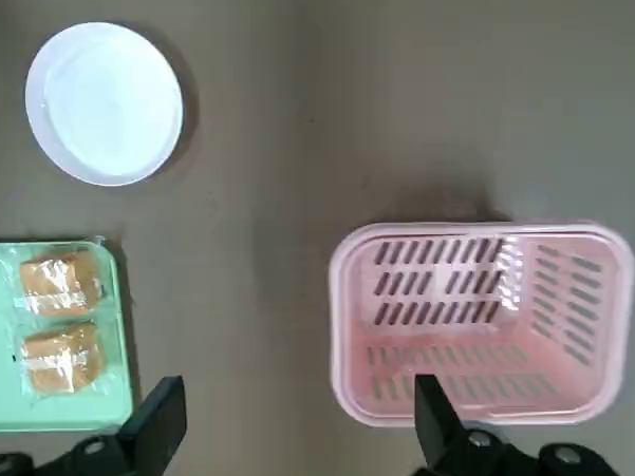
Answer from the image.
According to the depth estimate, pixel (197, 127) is 0.500 m from the camera.
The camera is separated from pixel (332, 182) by 0.507 m.
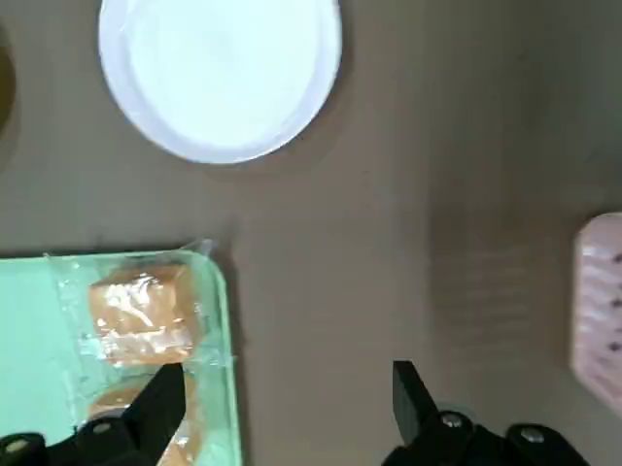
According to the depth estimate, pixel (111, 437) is 0.098 m from the camera.
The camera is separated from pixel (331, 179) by 0.316 m.
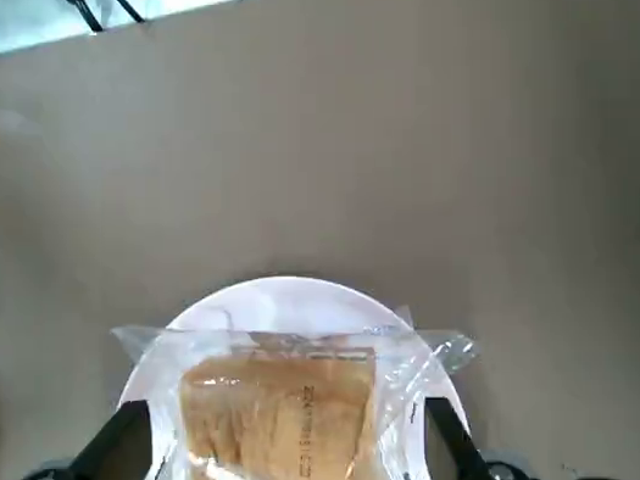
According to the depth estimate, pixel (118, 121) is 0.301 m from the camera.
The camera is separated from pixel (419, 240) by 0.268 m.
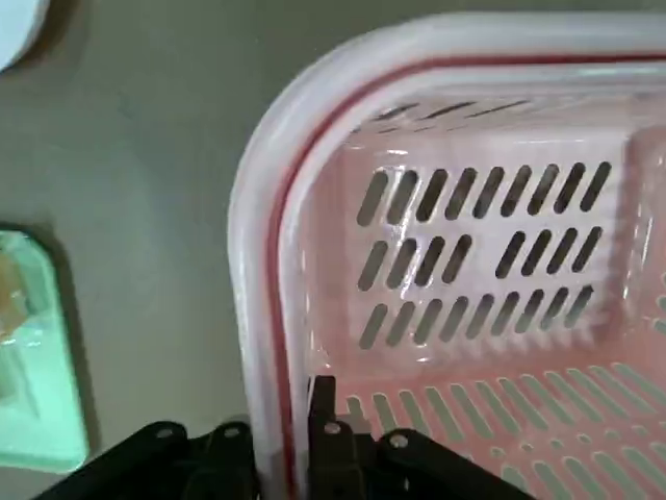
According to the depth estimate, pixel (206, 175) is 0.315 m from the camera.
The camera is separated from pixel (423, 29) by 0.076 m.
